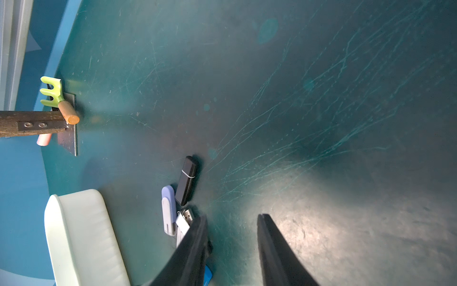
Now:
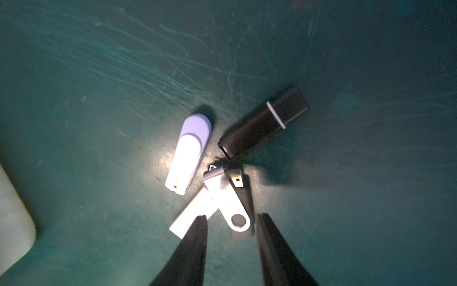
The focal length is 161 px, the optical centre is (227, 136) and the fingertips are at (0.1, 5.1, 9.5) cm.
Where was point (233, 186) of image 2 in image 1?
[186, 220]
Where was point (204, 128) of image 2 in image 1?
[168, 192]
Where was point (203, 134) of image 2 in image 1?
[168, 195]
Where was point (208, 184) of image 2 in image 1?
[178, 223]
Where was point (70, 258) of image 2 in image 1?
out of view
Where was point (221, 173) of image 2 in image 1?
[181, 215]
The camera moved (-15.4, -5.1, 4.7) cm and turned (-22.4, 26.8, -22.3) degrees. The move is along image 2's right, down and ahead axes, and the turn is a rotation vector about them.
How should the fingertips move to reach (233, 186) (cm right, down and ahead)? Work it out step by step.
Same point in image 1: (186, 220)
Lens distortion: small
Without the rotation = (186, 220) rotated by (22.4, -26.8, 22.3) degrees = (74, 123)
Parallax in x = 74 - 233 = -159 px
Pixels from centre = 74 - 227 = -153 px
Depth = (focal length * move right - pixels from centre * move ahead) / parallax = (161 * (-15.4) - (-153) * 4.7) / (-159) = (-2479.4 - (-719.1)) / (-159) = -1760.3 / (-159) = 11.1 cm
Right of the camera ≈ 0.4 cm
Down from the camera ≈ 3.2 cm
From the fingertips = (right, down, depth) - fingertips = (0.4, 3.2, 11.1) - (0.1, 5.1, 9.5) = (0.3, -1.9, 1.6) cm
If I closed now, would that point be between the fingertips? no
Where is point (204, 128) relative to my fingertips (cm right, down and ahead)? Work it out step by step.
Same point in image 1: (168, 192)
Lens distortion: small
Without the rotation = (168, 192) rotated by (22.4, -26.8, 22.3) degrees = (49, 82)
Parallax in x = 49 - 204 = -155 px
Pixels from centre = 49 - 227 = -178 px
Depth = (focal length * move right - pixels from centre * move ahead) / parallax = (161 * (-15.4) - (-178) * 4.7) / (-155) = (-2479.4 - (-836.6)) / (-155) = -1642.8 / (-155) = 10.6 cm
Right of the camera = (x - centre x) * depth / focal length = (204 - 227) * 10.6 / 161 = -1.5 cm
Down from the camera = (y - centre y) * depth / focal length = (128 - 136) * 10.6 / 161 = -0.5 cm
From the fingertips = (right, down, depth) - fingertips = (-1.5, -0.5, 10.6) - (0.1, 5.1, 9.5) = (-1.6, -5.6, 1.1) cm
If I closed now, would that point be between the fingertips? no
